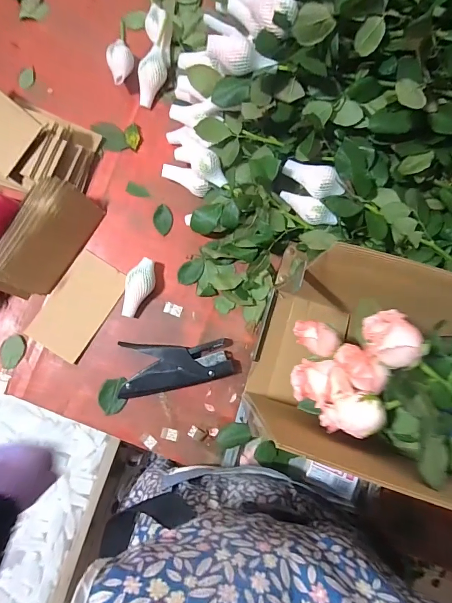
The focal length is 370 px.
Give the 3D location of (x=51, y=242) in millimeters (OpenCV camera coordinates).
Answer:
(-226, -76, 474)

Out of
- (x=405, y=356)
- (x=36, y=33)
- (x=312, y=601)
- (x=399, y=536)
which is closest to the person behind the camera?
(x=312, y=601)

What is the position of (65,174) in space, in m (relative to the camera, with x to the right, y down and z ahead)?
(-0.214, -0.170, 0.490)

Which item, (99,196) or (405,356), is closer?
(405,356)

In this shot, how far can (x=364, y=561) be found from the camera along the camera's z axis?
9.95 inches

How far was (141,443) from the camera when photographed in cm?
49.3

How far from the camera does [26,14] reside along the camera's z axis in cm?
53.9

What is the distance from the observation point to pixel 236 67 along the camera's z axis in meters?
0.415

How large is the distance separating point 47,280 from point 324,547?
439 millimetres

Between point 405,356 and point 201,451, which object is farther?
point 201,451

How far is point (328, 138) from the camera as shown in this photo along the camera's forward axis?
0.448 metres

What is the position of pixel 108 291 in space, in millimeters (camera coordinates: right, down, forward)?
(-163, -13, 505)

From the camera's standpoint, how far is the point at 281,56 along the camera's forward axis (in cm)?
41.7

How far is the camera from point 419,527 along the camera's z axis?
0.479 m

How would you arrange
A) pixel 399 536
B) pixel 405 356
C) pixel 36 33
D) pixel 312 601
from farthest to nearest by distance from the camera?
1. pixel 36 33
2. pixel 399 536
3. pixel 405 356
4. pixel 312 601

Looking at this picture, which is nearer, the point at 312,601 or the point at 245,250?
the point at 312,601

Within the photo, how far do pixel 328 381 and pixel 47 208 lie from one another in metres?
0.382

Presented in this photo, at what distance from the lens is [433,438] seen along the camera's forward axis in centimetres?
28.5

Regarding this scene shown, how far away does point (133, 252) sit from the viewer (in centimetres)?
51.4

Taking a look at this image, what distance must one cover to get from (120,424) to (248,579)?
32.1 centimetres

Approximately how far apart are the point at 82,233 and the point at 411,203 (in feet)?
1.418

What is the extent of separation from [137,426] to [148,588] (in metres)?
0.309

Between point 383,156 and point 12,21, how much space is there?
565mm
